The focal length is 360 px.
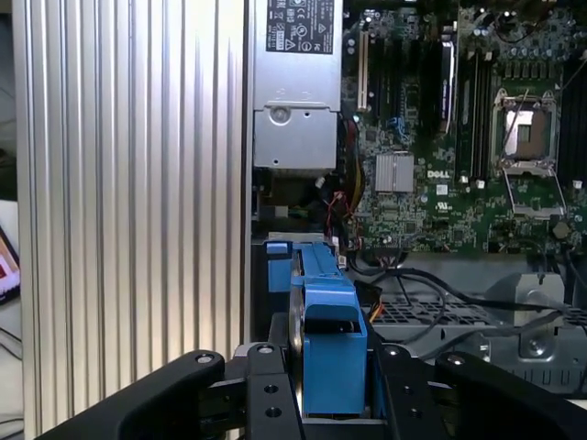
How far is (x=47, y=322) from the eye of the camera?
44.2cm

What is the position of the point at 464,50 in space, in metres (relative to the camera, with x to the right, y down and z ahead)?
(0.196, -0.200, 0.413)

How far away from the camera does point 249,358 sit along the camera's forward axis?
10.9cm

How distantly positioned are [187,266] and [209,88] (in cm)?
21.7

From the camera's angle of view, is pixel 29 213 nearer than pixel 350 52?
No

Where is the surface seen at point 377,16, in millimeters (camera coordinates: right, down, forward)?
(95, -238, 411)

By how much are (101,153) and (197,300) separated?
8.42 inches

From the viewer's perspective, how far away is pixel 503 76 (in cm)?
41.7

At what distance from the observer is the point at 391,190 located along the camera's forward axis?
41.9 cm

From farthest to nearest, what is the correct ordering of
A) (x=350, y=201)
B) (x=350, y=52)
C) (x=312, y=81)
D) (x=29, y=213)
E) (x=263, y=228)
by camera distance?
1. (x=29, y=213)
2. (x=350, y=52)
3. (x=350, y=201)
4. (x=263, y=228)
5. (x=312, y=81)

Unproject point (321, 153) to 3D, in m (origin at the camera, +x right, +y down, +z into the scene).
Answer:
(0.021, -0.054, 0.276)

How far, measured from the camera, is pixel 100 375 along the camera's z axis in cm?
44.9

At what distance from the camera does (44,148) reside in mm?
431

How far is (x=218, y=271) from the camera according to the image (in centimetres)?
44.7

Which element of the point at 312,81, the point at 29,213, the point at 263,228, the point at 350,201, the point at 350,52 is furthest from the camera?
the point at 29,213

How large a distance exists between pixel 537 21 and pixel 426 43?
131 mm

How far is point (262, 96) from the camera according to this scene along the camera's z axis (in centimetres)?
27.1

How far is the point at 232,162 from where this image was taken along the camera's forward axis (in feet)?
1.45

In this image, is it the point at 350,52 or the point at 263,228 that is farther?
the point at 350,52

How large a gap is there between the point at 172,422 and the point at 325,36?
267 millimetres

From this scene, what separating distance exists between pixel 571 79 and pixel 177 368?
0.52 metres

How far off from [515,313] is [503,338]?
2.8 cm

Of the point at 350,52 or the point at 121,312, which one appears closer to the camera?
the point at 350,52
